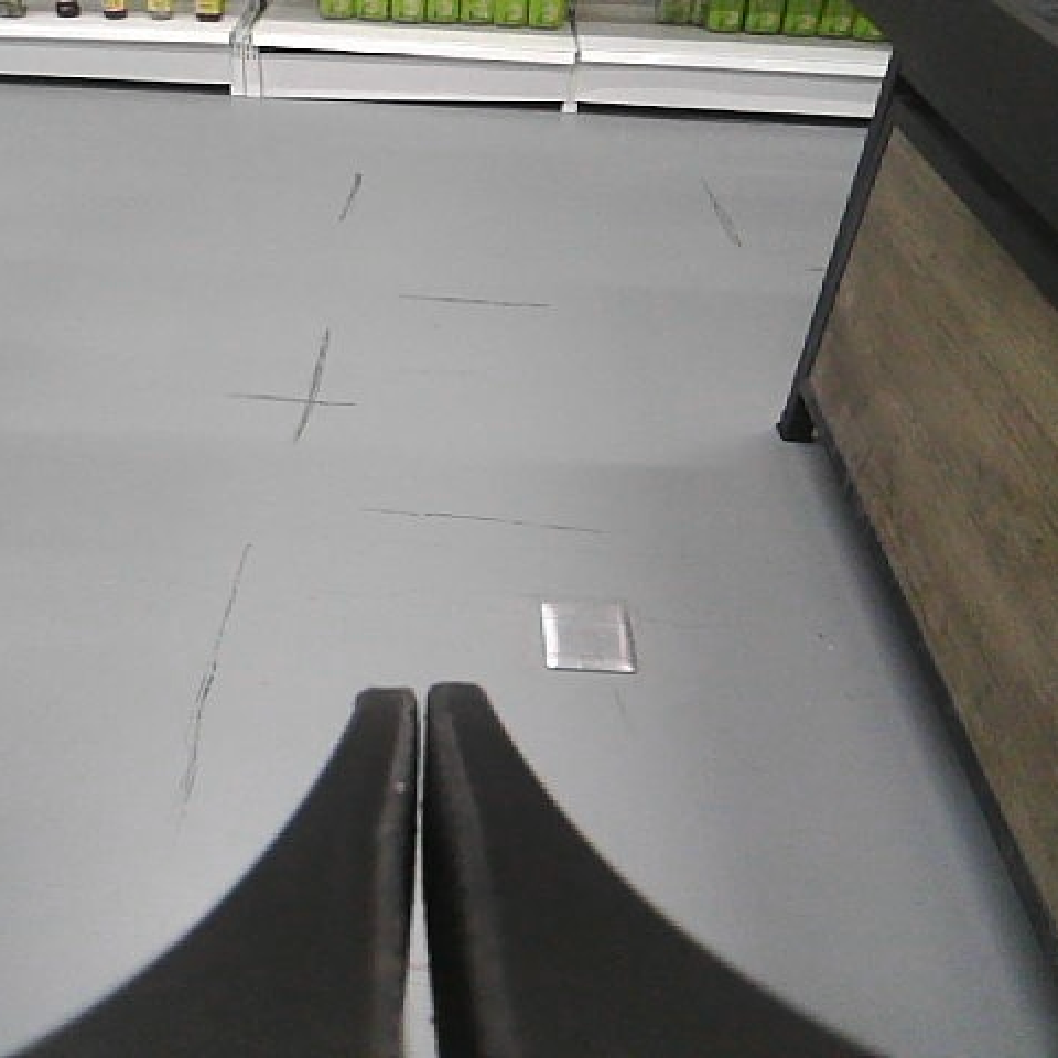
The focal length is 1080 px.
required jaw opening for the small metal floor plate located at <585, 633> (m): 0.12
